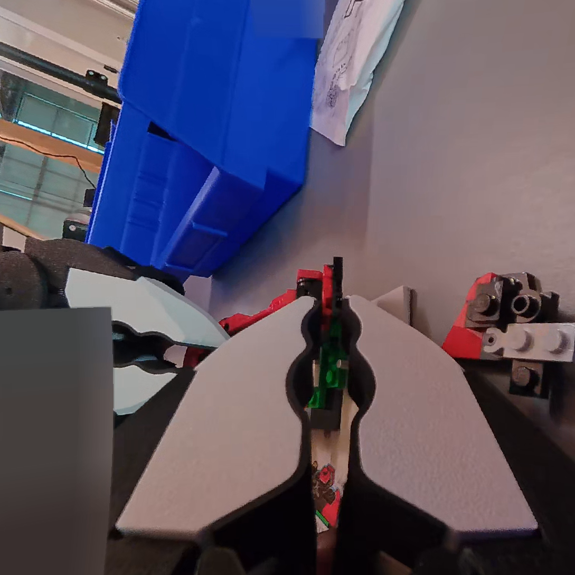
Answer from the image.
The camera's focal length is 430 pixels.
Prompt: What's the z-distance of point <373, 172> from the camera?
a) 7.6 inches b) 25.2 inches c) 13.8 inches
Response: a

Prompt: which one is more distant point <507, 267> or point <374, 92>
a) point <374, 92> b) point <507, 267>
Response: a

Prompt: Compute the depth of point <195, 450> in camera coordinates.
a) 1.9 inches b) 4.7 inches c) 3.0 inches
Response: c

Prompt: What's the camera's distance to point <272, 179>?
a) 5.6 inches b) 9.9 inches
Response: b

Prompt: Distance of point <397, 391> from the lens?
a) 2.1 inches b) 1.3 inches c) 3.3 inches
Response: c

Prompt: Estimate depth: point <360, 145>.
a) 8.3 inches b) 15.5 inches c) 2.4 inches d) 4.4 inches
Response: a

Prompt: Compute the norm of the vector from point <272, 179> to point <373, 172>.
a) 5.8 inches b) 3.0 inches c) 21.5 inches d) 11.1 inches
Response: b

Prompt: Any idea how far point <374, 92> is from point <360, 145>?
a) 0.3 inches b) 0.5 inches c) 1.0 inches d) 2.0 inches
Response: c

